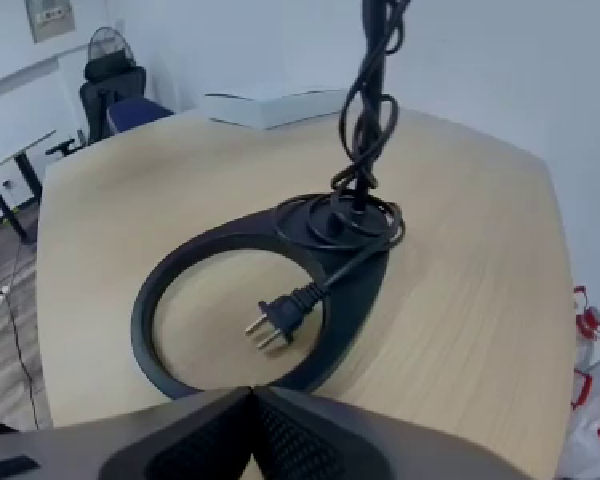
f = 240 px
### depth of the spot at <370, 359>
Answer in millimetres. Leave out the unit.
131

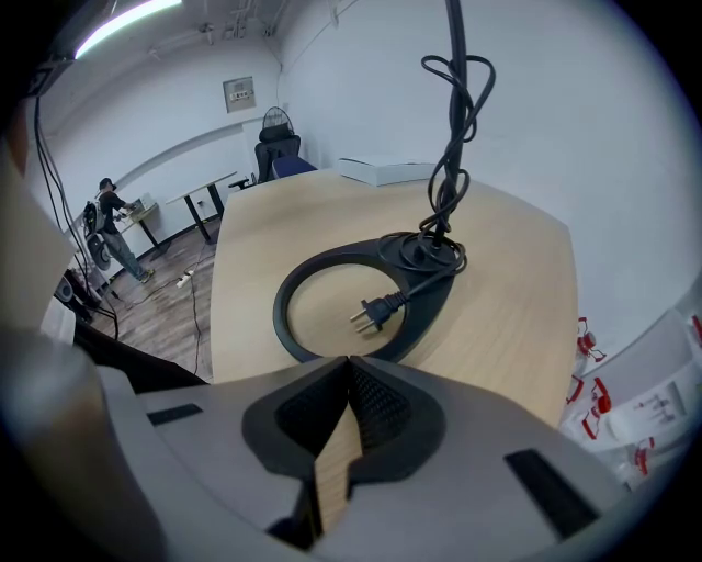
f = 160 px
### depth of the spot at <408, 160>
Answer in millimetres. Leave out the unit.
511

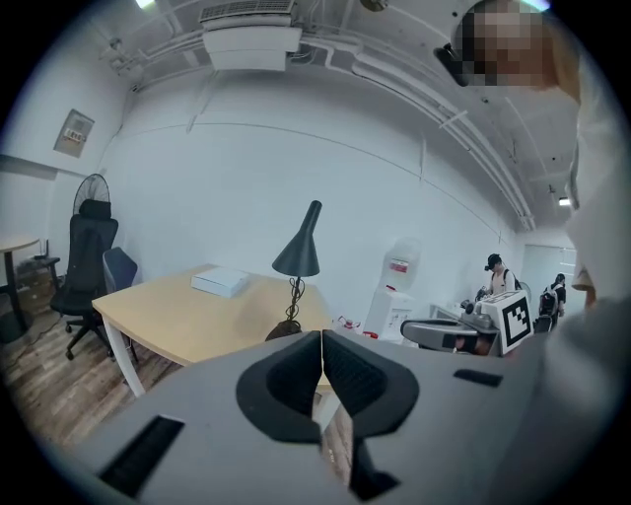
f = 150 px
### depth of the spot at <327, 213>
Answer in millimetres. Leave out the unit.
1290

